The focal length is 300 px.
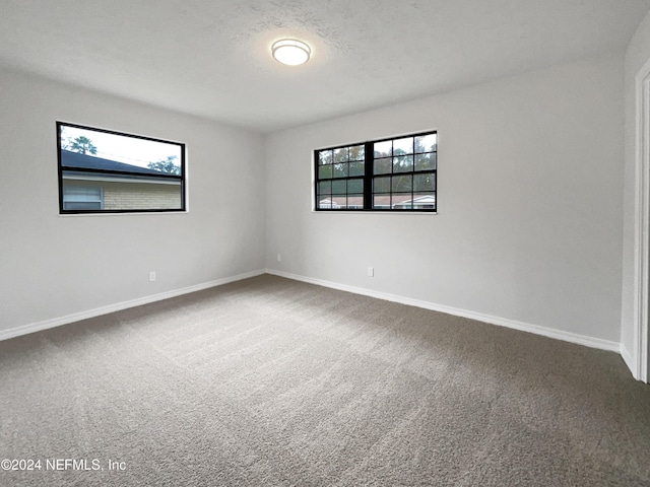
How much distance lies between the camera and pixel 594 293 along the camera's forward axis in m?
2.77

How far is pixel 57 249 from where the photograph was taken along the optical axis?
329 centimetres

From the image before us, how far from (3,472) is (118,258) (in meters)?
2.70

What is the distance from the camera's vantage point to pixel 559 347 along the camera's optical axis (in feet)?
9.12

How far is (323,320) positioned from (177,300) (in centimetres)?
214

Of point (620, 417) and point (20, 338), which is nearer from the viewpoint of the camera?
point (620, 417)

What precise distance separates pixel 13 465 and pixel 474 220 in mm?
3986

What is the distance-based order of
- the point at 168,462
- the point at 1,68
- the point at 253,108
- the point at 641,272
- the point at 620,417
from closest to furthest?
1. the point at 168,462
2. the point at 620,417
3. the point at 641,272
4. the point at 1,68
5. the point at 253,108

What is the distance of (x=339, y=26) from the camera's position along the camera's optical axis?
7.46 feet

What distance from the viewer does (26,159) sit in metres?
3.06

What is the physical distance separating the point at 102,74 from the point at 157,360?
2.84 meters

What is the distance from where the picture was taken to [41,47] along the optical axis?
2521 mm

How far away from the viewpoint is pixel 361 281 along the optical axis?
4.50m

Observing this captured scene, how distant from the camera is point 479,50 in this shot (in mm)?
2604

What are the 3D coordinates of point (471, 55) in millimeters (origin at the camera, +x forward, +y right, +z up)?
(2688, 1296, 1664)

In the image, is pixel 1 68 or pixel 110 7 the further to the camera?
pixel 1 68

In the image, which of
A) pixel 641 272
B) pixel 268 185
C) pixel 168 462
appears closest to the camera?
pixel 168 462

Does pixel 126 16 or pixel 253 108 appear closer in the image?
pixel 126 16

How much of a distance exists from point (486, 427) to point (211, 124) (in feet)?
16.3

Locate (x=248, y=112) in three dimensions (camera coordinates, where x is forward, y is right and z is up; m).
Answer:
(4.27, -1.08, 1.85)

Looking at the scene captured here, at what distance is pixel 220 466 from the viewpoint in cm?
152

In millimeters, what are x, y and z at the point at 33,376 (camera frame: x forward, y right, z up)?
(2328, -2234, -1022)

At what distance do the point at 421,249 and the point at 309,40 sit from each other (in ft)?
8.49
